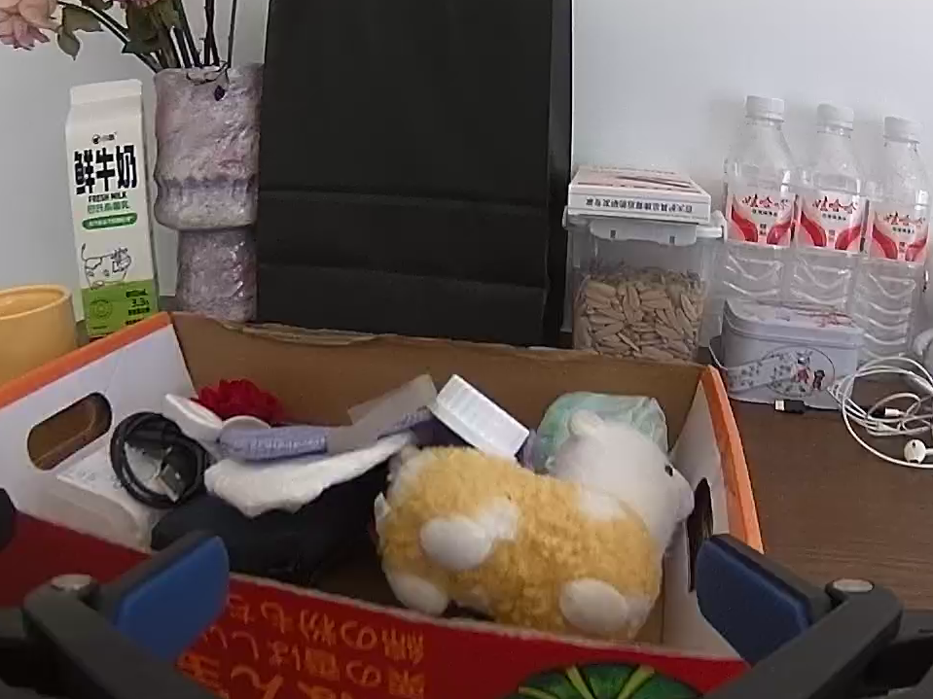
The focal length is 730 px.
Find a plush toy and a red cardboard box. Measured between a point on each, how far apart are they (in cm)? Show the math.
Plush toy: at (562, 550), depth ≈ 23.1 cm
Red cardboard box: at (330, 660), depth ≈ 18.8 cm
Gap across the image ≈ 7.3 cm
Depth gap = 23.1 − 18.8 = 4.3 cm
Total distance = √(gap across the image² + depth gap²) = √(7.3² + 4.3²) = 8.5 cm
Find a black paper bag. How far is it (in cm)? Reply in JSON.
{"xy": [416, 81], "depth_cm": 53.3}
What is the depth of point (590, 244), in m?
0.52
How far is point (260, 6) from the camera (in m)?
0.65
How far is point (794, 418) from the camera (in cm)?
47.8
